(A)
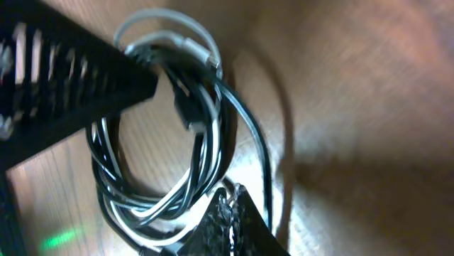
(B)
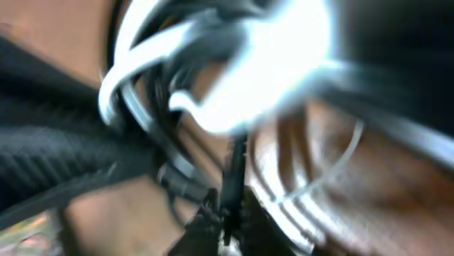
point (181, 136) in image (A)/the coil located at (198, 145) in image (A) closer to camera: the coil located at (198, 145) in image (A)
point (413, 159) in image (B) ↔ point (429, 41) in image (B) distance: 4.8 centimeters
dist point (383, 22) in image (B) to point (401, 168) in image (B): 6.3 centimeters
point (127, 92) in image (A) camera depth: 10.6 centimeters
